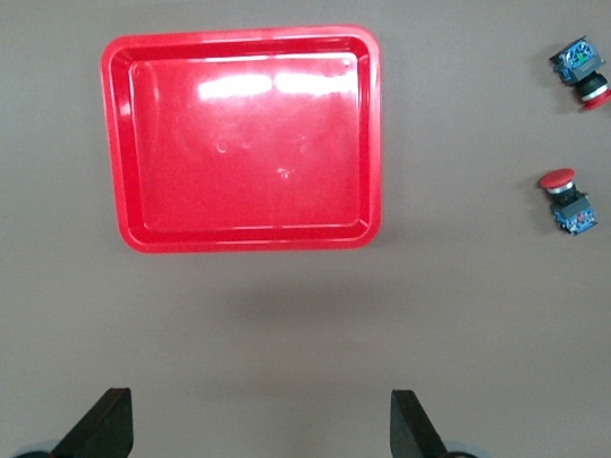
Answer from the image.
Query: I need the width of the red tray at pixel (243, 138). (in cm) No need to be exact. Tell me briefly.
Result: Width-wise, the red tray at pixel (243, 138) comes in at 33 centimetres.
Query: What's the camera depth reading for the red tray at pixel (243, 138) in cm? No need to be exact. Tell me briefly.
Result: The estimated depth of the red tray at pixel (243, 138) from the camera is 56 centimetres.
